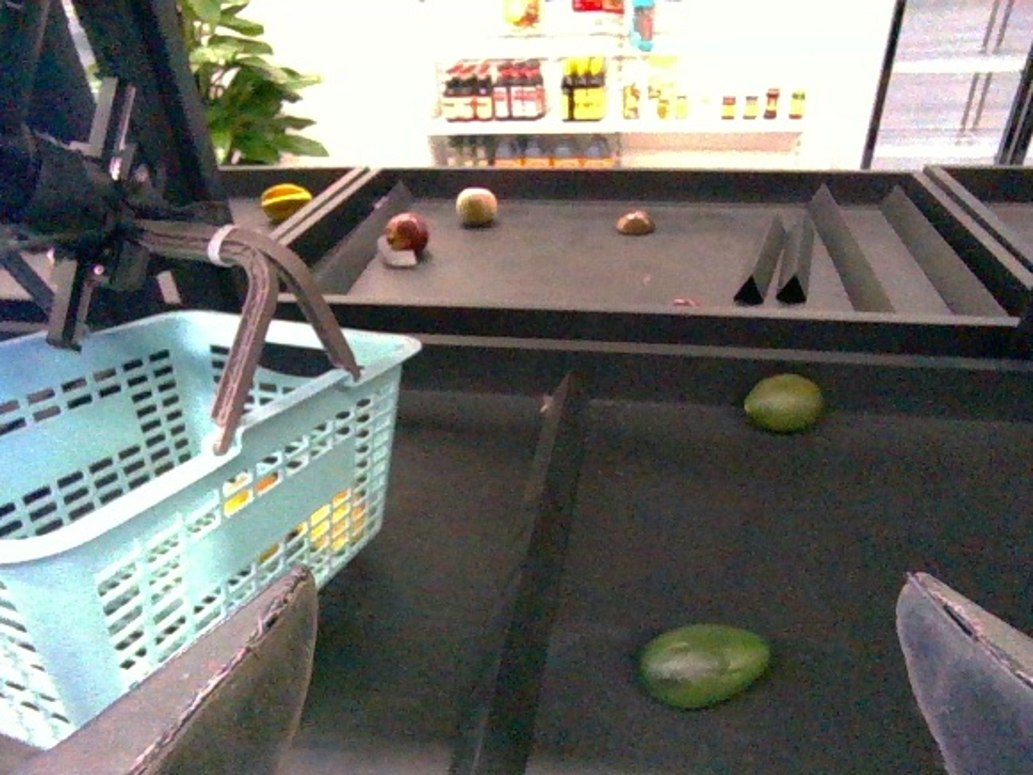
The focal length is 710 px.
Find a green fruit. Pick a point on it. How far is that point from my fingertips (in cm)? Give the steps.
Where the fingertips would meet: pixel (604, 595), depth ≈ 10.0 cm
Green fruit: pixel (697, 667), depth ≈ 53.3 cm
Ahead = object depth − fingertip depth = 53.3 − 10.0 = 43.3 cm
Right of the fingertips ≈ 10.4 cm
Down from the fingertips ≈ 15.2 cm
Distance = √(ahead² + right² + down²) = √(43.3² + 10.4² + 15.2²) = 47.1 cm
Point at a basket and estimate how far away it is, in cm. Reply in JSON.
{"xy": [127, 535], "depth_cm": 36.2}
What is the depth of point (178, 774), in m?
0.07
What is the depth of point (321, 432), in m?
0.51
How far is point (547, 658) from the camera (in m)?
0.58
